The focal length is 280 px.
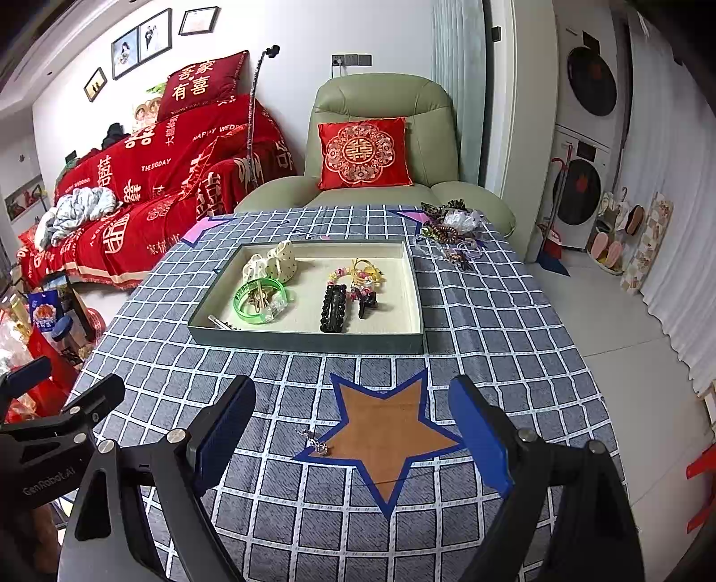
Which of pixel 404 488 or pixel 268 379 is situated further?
pixel 268 379

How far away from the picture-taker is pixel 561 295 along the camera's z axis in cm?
124.9

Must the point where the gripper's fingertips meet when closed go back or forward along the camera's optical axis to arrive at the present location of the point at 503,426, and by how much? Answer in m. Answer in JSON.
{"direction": "back", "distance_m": 0.054}

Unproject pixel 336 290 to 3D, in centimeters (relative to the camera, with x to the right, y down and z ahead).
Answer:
(-1.9, -2.2, 37.7)

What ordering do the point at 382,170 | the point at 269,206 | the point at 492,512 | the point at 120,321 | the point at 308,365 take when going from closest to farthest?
the point at 492,512 < the point at 308,365 < the point at 120,321 < the point at 269,206 < the point at 382,170

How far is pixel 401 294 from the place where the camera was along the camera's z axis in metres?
0.391

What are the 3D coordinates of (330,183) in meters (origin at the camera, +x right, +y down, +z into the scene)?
(-0.086, -0.534, 1.121)

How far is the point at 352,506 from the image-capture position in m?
0.189

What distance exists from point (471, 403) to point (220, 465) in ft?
0.299

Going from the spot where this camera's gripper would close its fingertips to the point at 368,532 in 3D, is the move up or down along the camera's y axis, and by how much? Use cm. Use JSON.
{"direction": "down", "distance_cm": 14.9}

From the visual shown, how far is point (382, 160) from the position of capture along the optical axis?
1067 millimetres

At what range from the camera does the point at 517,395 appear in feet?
0.840

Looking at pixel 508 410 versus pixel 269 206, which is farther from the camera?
pixel 269 206

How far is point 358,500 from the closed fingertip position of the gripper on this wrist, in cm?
14.4

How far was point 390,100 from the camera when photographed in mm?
1096

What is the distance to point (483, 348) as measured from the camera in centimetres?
31.1

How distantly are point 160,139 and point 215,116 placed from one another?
474 mm

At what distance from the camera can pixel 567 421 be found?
219 mm

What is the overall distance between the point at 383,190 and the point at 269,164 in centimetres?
75.9

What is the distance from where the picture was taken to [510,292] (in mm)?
393

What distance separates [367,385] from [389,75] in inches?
60.28

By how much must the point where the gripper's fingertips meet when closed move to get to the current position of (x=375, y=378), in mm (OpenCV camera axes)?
(26, 41, 162)

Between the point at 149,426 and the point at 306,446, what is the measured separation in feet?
0.630

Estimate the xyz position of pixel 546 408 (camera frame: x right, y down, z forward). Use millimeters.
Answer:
(221, 115, 237)

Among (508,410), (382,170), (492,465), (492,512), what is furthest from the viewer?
(382,170)

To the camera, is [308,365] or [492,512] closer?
[492,512]

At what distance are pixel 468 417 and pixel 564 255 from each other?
2191 mm
